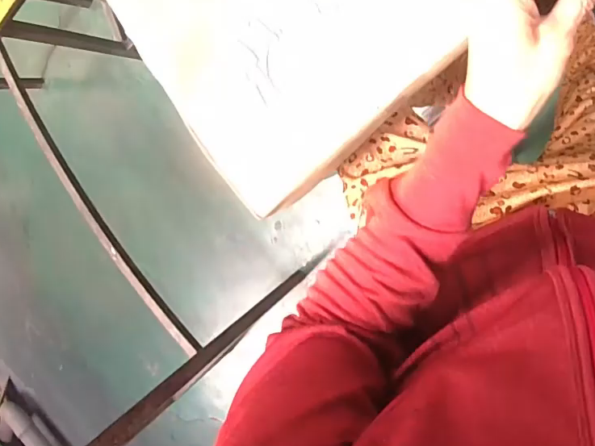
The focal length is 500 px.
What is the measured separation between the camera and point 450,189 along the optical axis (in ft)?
0.928

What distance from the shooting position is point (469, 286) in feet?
1.178

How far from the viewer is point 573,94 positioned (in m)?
0.620

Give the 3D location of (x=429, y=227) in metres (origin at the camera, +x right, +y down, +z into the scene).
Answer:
(0.081, 0.003, 0.298)

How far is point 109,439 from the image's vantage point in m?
0.637

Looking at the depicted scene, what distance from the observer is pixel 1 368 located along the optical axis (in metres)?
2.178

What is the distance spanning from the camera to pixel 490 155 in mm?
268

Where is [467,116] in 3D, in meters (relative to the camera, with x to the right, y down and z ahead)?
(0.095, -0.060, 0.263)

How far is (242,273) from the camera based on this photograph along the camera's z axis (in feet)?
4.617

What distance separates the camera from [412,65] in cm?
39.1

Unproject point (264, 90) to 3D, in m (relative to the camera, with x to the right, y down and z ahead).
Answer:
(-0.034, -0.121, 0.451)

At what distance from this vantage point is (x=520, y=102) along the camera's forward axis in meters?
0.240
